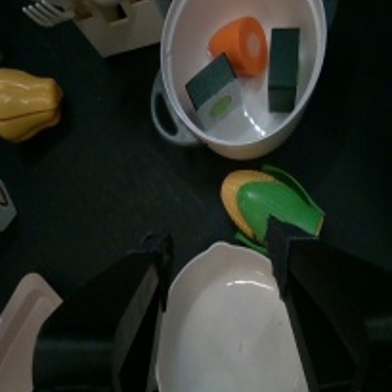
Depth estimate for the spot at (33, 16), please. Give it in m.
0.224 meters

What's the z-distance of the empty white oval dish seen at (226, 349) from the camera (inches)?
9.3 inches

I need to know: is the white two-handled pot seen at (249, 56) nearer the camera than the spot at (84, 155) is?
yes

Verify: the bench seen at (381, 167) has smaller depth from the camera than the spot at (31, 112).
yes

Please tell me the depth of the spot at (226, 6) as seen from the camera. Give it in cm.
24.4 centimeters

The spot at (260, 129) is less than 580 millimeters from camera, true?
yes

